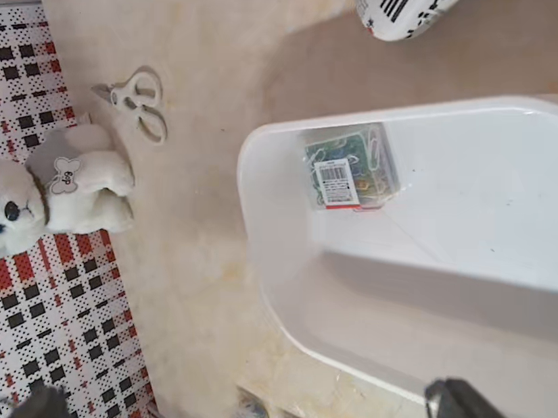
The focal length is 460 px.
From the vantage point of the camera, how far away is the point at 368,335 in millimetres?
347

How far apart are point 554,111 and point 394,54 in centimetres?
12.8

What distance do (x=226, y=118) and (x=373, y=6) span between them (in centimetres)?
21.7

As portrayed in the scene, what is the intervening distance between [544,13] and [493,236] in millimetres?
121

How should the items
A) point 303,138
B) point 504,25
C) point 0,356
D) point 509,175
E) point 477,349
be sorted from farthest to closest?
point 0,356
point 303,138
point 477,349
point 509,175
point 504,25

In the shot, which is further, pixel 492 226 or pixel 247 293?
pixel 247 293

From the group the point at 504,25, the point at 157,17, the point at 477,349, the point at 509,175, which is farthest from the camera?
the point at 157,17

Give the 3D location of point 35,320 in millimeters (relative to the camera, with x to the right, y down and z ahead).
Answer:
(-412, 172, 756)

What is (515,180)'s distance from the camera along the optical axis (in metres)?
0.270

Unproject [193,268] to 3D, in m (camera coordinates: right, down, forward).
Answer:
(-0.111, 0.068, 0.587)

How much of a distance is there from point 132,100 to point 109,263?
0.379m

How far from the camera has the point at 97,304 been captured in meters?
0.827

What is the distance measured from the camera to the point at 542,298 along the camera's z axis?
0.923 feet

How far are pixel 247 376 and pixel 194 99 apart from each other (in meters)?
0.314

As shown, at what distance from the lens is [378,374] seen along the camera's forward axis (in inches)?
12.06

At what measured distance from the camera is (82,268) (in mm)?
807

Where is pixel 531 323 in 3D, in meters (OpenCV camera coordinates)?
(0.149, 0.062, 0.291)

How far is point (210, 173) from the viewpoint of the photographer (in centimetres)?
49.6

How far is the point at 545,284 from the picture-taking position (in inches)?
10.91

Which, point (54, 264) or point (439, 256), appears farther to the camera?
point (54, 264)

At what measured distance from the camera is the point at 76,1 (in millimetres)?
604

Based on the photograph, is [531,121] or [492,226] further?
[492,226]

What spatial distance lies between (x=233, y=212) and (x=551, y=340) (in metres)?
0.294
